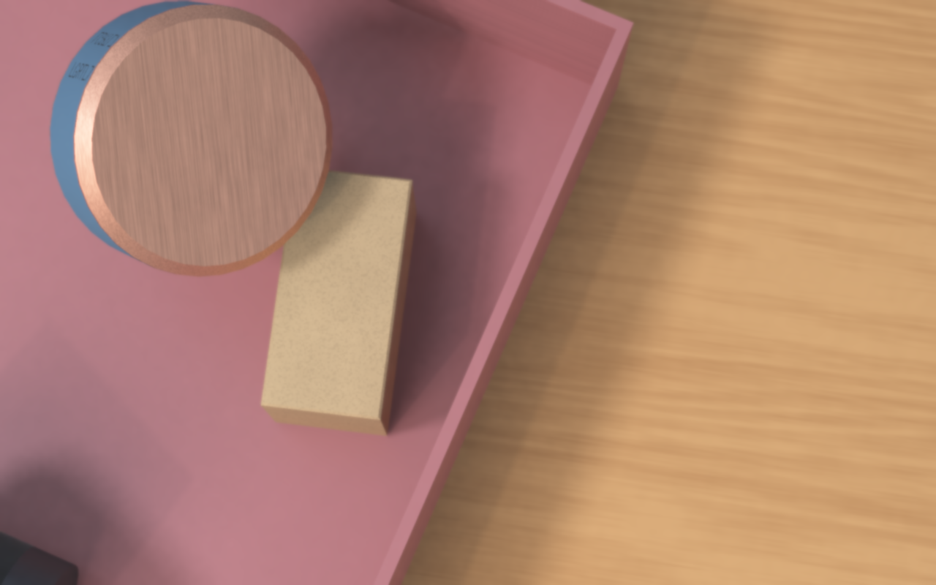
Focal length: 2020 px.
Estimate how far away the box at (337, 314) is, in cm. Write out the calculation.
Actual span ≈ 8.8 cm
Opposite edges: (323, 427), (356, 173)
Span in pixels = sqrt((356 - 323)^2 + (427 - 173)^2) = 256 px
Depth = focal length * actual span / span in pixels = 2020 * 8.8 / 256 = 69.4 cm
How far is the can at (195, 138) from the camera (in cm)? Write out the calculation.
Actual span ≈ 8.8 cm
Opposite edges: (50, 118), (329, 158)
Span in pixels = sqrt((329 - 50)^2 + (158 - 118)^2) = 282 px
Depth = focal length * actual span / span in pixels = 2020 * 8.8 / 282 = 63.0 cm
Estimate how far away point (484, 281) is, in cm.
71.6
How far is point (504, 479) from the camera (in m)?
0.707
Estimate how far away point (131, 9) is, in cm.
73.5
